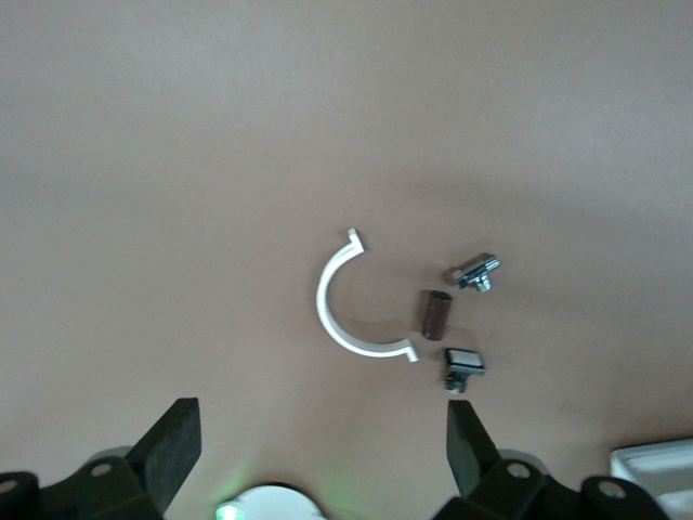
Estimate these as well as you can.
depth gap the spot at pixel column 618, row 469 vs the spot at pixel column 129, row 471 - 50 cm
viewer distance to the spot at pixel column 463, row 288 - 56 cm
closer one (the spot at pixel column 641, row 373, the spot at pixel column 540, row 39) - the spot at pixel column 540, row 39
